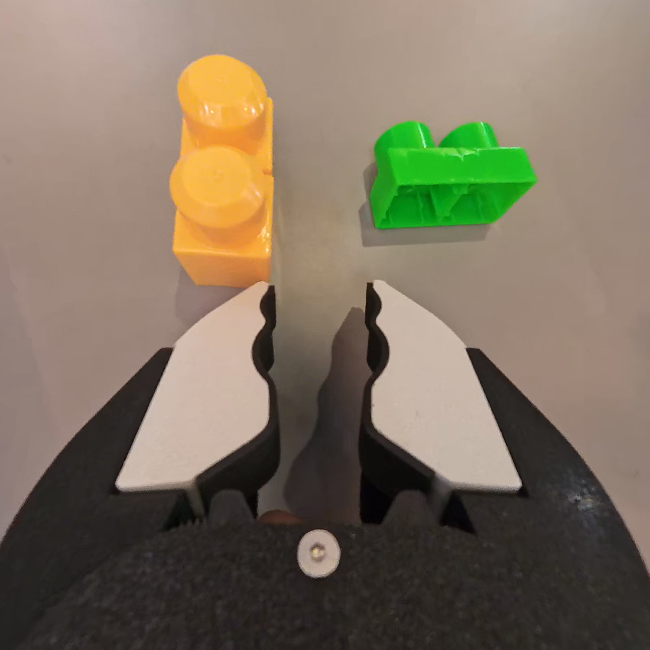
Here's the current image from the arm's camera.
The estimated depth of point (13, 20) from the camera is 15.4 centimetres.
The direct distance between point (316, 264) and point (386, 389) works out to 9.0 centimetres.
Given point (316, 264) and point (190, 263), the farther one from the lens is point (316, 264).
The direct distance between point (190, 263) and point (13, 20) works out to 15.6 centimetres.
Comparing point (490, 544) with point (9, 74), the object at greater depth is point (9, 74).
Between point (386, 389) and point (622, 373), the greater distance from the camera belongs to point (622, 373).
The distance separating point (622, 373) and point (9, 74) is roughly 31.6 centimetres.
